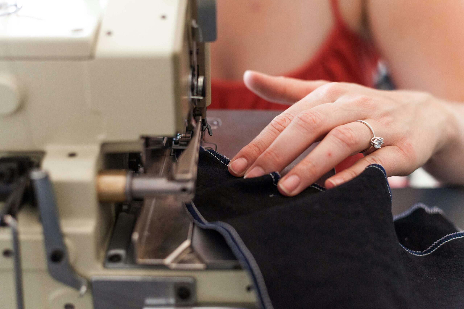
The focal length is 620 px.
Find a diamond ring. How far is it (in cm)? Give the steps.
Pixel: (374, 139)
Opposite edges: (361, 120), (377, 148)
Size in pixels = sqrt((377 - 361)^2 + (148 - 120)^2) = 32 px
Physical size: about 2.3 cm
Distance = focal length * physical size / size in pixels = 620 * 2.3 / 32 = 44.6 cm
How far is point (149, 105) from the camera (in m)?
0.338
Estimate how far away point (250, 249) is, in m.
0.335
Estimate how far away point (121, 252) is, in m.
0.352
